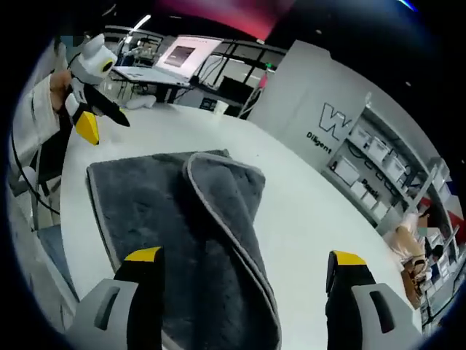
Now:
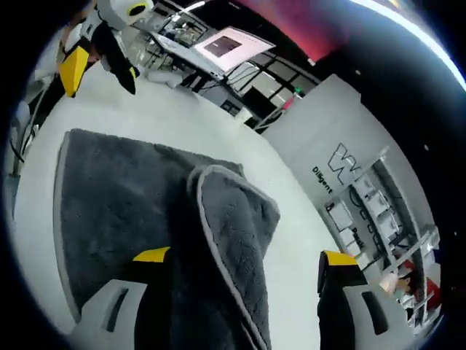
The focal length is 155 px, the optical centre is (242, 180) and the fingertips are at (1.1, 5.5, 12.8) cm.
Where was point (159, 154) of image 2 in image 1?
[157, 160]
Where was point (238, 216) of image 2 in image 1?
[226, 185]
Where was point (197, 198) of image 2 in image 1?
[189, 177]
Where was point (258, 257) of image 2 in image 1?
[246, 212]
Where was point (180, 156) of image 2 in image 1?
[173, 157]
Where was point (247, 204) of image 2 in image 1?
[231, 175]
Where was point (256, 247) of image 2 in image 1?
[244, 205]
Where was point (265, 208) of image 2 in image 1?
[249, 174]
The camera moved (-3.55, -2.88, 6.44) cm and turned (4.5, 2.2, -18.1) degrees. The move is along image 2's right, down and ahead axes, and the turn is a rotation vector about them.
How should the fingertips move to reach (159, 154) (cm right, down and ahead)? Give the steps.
In image 1: (157, 160)
Lens distortion: too large to triangulate
Depth by eye ≈ 18.7 cm
Right of the camera ≈ -11.3 cm
Down from the camera ≈ -3.7 cm
Offset = (right, down, depth) − fingertips = (-11.3, -3.7, 18.7) − (1.1, 5.5, 12.8) = (-12.4, -9.2, 5.9) cm
Between the fingers? no
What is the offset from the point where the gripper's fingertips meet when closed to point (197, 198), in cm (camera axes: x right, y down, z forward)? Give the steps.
In image 1: (189, 177)
Lens distortion: too large to triangulate
Depth by eye ≈ 13.8 cm
Right of the camera = (x − centre x) × depth / focal length = (197 − 242) × 13.8 / 155 = -4.0 cm
Down from the camera = (y − centre y) × depth / focal length = (198 − 180) × 13.8 / 155 = 1.6 cm
Offset = (right, down, depth) − fingertips = (-4.0, 1.6, 13.8) − (1.1, 5.5, 12.8) = (-5.1, -3.9, 1.0) cm
Between the fingers? no
